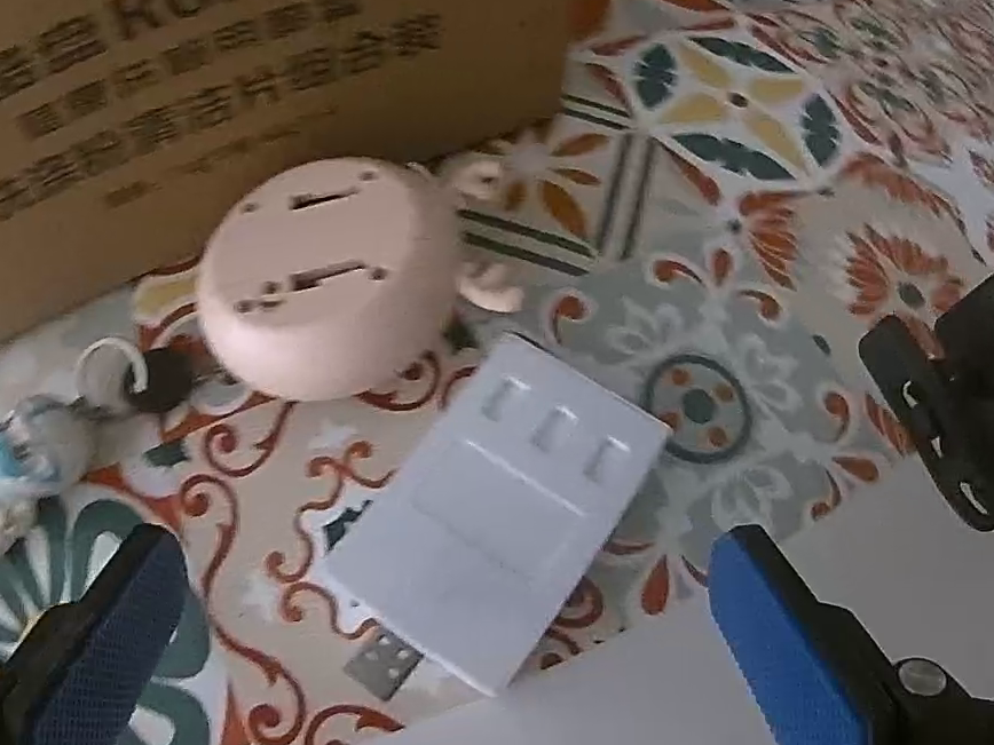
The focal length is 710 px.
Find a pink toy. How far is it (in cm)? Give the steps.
Pixel: (336, 271)
Endpoints: (197, 304), (462, 254)
Apparent size = sqrt((462 - 197)**2 + (304 - 254)**2) = 270 px
Physical size ~ 6.8 cm
Depth = focal length * physical size / apparent size = 710 * 6.8 / 270 = 17.9 cm
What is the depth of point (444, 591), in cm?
14.4
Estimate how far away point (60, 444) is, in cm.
16.3
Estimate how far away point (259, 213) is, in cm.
18.1
